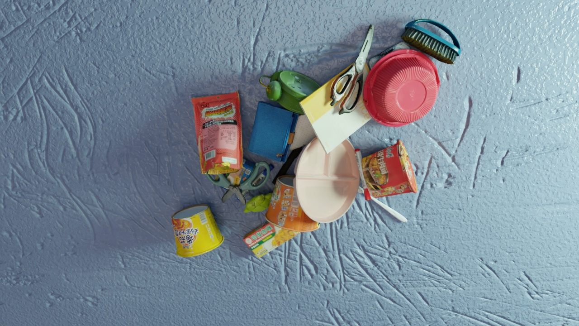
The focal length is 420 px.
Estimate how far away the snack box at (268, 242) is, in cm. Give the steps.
Opposite edges: (256, 256), (297, 231)
Physical size across the view: about 14.0 cm
Size in pixels = sqrt((297 - 256)^2 + (256 - 231)^2) = 48 px
Distance = focal length * physical size / size in pixels = 420 * 14.0 / 48 = 122.5 cm
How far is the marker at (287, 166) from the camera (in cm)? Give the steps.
Opposite edges: (299, 147), (274, 184)
Physical size across the view: about 12.1 cm
Size in pixels = sqrt((299 - 274)^2 + (184 - 147)^2) = 45 px
Distance = focal length * physical size / size in pixels = 420 * 12.1 / 45 = 112.9 cm
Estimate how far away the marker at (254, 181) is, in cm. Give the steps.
Opposite edges: (269, 163), (243, 195)
Physical size across the view: about 11.2 cm
Size in pixels = sqrt((269 - 243)^2 + (195 - 163)^2) = 41 px
Distance = focal length * physical size / size in pixels = 420 * 11.2 / 41 = 114.7 cm
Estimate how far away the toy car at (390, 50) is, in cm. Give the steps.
Opposite edges: (368, 64), (408, 43)
Physical size across the view: about 10.8 cm
Size in pixels = sqrt((408 - 368)^2 + (64 - 43)^2) = 45 px
Distance = focal length * physical size / size in pixels = 420 * 10.8 / 45 = 100.8 cm
